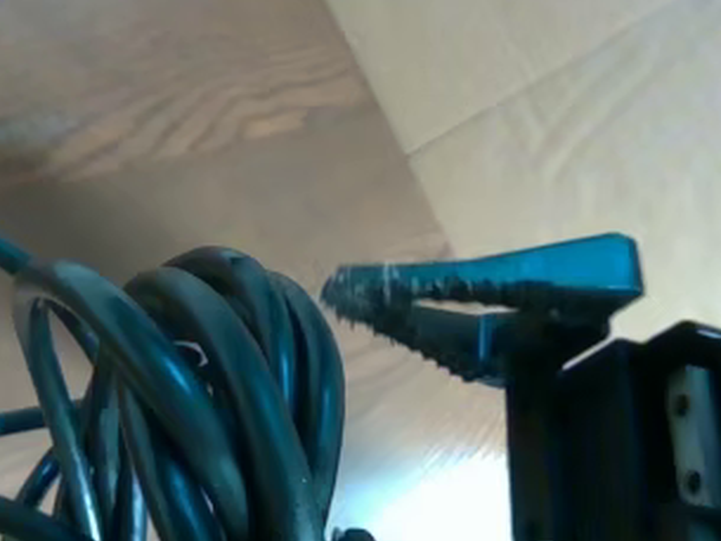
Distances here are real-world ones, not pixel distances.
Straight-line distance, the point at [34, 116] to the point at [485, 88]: 54.7 cm.
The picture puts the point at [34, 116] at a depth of 54.4 cm.
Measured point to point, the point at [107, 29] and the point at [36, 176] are 17.9 cm apart.
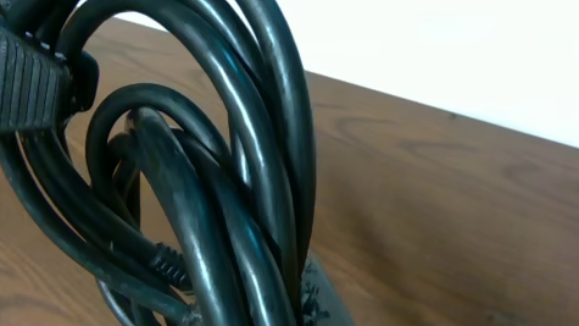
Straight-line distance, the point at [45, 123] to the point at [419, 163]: 54.5 cm.
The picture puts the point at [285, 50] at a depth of 6.8 cm.
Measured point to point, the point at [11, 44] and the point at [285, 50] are 6.5 cm apart.
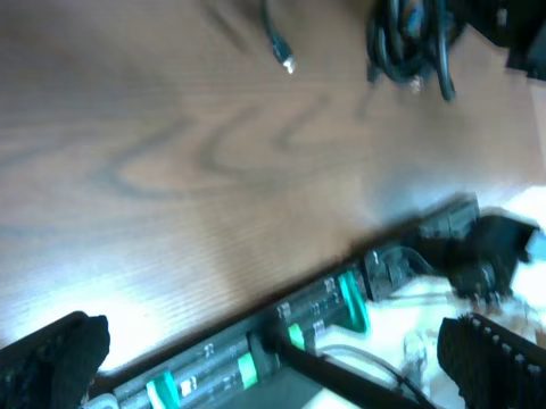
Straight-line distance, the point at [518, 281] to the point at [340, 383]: 23.9 cm.
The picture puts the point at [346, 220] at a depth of 48.4 cm.
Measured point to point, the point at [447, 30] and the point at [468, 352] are 24.9 cm apart.
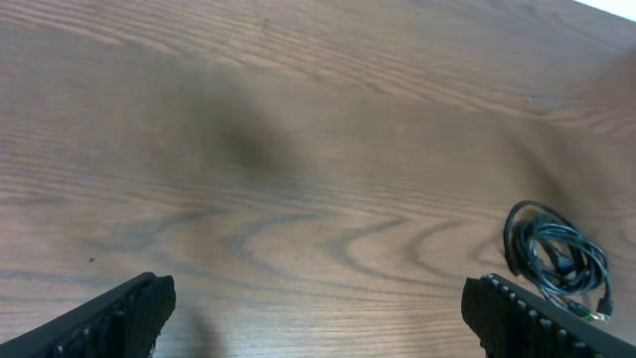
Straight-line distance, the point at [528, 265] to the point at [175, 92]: 49.2 cm.
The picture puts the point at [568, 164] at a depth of 54.5 cm.
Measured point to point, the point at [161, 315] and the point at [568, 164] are 65.5 cm apart.
